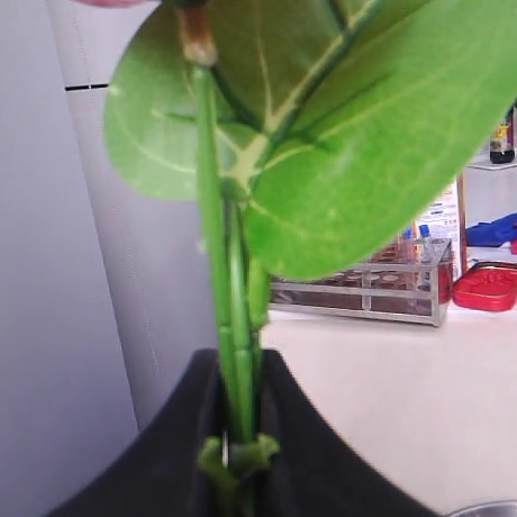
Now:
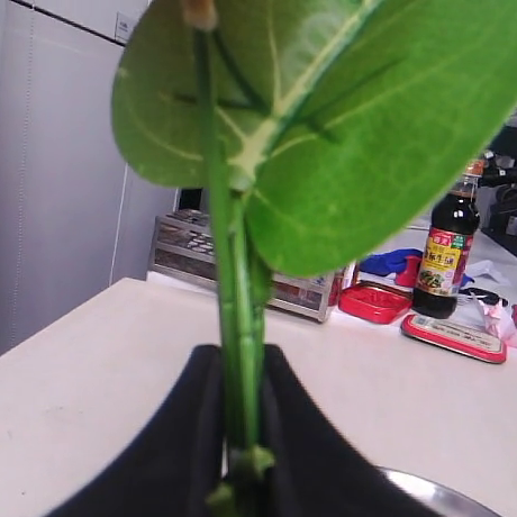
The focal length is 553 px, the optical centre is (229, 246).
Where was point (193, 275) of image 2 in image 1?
[298, 306]
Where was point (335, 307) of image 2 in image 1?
[449, 303]
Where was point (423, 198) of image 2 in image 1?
moved
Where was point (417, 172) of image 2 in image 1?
moved
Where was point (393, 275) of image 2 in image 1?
[508, 244]
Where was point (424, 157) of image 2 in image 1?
moved
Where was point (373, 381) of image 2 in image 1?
[502, 388]
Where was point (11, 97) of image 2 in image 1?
[101, 180]
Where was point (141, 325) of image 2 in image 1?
hidden
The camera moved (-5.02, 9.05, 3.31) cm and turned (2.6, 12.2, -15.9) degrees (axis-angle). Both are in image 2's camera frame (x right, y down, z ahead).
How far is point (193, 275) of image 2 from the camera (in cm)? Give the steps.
Match in image 1: (298, 306)
Lens distortion: small
Corrected for the turn = (298, 306) rotated by (-2.6, -12.2, 15.9) degrees = (159, 332)
Disparity in y = 332 − 275 = 57 px
Pixels from centre = 332 − 246 = 86 px
Depth = (focal length × move down − pixels from centre × move ahead) ÷ disparity = (553 × 9.05 − 86 × 3.31) ÷ 57 = (5004.65 − 284.66) ÷ 57 = 4719.99 ÷ 57 = 82.8 cm
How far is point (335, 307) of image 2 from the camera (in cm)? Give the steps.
Match in image 1: (449, 303)
Lens distortion: small
Corrected for the turn = (449, 303) rotated by (-2.6, -12.2, 15.9) degrees = (298, 364)
Disparity in y = 364 − 307 = 57 px
Pixels from centre = 364 − 246 = 118 px
Depth = (focal length × move down − pixels from centre × move ahead) ÷ disparity = (553 × 9.05 − 118 × 3.31) ÷ 57 = (5004.65 − 390.58) ÷ 57 = 4614.07 ÷ 57 = 80.9 cm
